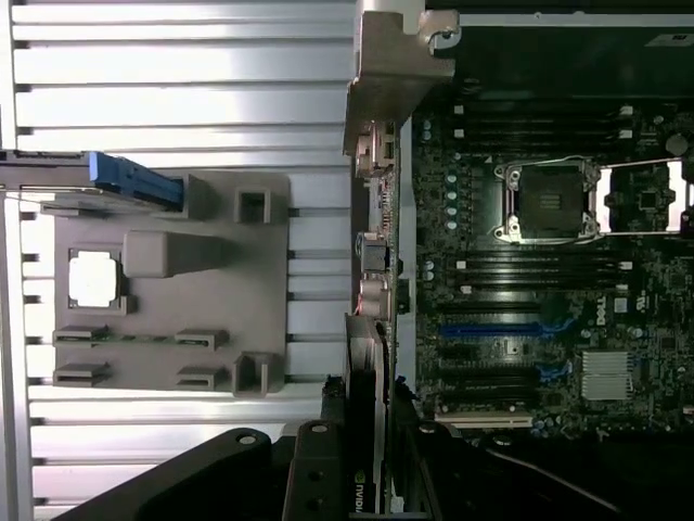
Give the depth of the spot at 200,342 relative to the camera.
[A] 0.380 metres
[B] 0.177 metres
[A]
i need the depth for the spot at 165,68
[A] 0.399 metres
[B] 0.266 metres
[A]
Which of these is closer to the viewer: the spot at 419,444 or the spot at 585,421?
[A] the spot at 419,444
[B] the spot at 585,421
[A]
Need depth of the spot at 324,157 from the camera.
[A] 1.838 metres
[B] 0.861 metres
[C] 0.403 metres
[C]
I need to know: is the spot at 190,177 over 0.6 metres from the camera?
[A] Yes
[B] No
[B]
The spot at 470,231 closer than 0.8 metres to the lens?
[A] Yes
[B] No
[A]
